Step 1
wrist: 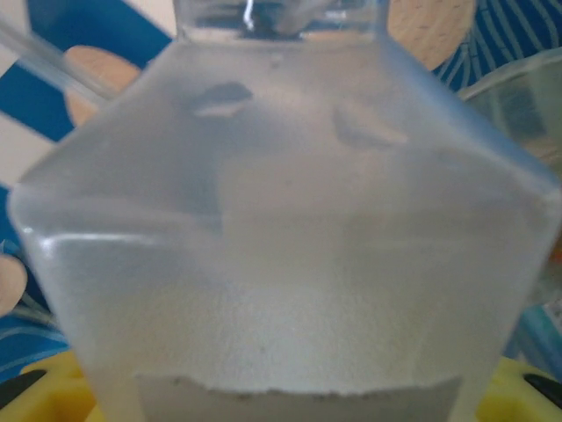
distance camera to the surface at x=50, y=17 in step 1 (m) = 0.54
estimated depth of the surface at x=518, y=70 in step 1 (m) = 0.25
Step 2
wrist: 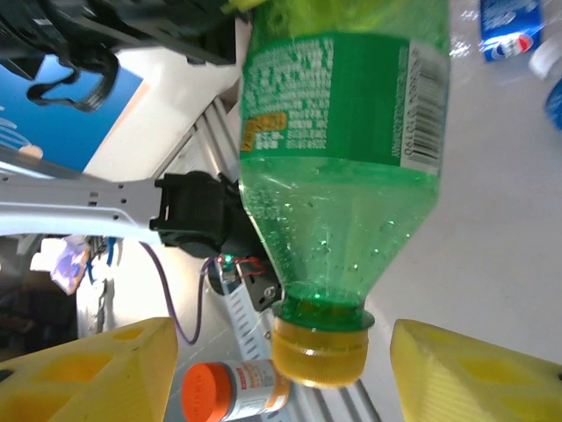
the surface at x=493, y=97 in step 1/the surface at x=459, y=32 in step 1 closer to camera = surface at x=493, y=97 in step 1
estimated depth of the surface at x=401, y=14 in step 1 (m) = 0.33
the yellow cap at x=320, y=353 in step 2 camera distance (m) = 0.09
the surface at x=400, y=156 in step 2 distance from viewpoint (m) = 0.08
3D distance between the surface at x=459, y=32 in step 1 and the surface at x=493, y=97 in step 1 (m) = 0.09
